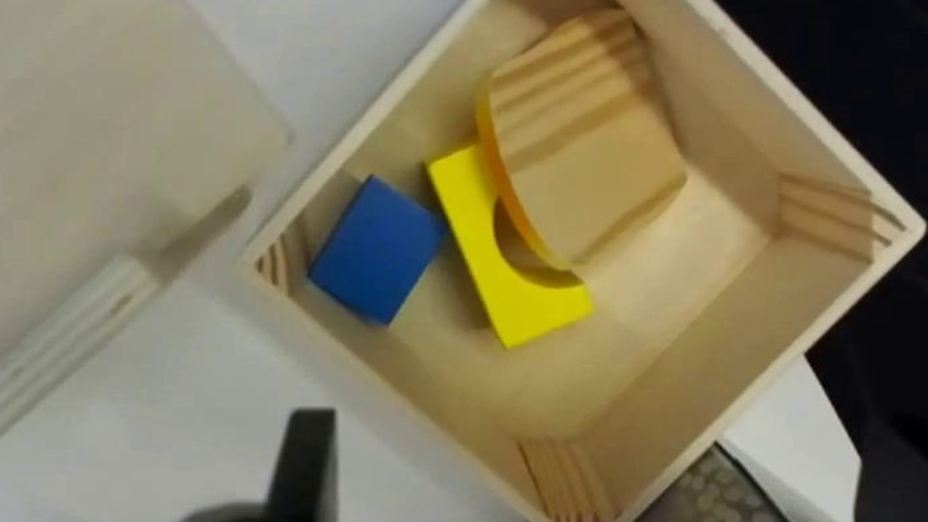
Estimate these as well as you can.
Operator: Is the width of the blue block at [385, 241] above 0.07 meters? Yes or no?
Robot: no
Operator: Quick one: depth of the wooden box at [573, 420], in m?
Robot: approximately 0.328 meters
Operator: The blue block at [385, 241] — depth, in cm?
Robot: approximately 29.1 centimeters
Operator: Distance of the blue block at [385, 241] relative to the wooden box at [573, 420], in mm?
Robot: approximately 92 millimeters
